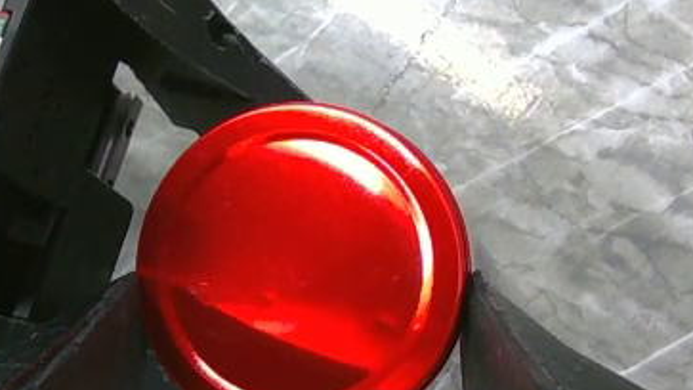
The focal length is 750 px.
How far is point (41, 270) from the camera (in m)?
0.18
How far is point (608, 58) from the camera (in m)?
0.25
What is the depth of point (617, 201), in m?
0.24
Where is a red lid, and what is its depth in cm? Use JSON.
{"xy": [302, 266], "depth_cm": 13.8}
